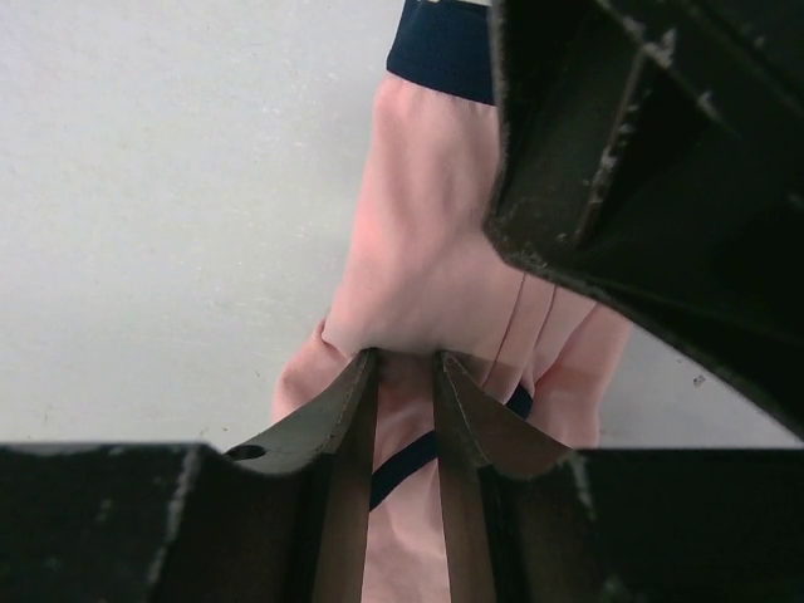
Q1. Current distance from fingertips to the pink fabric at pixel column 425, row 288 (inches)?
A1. Around 1.0 in.

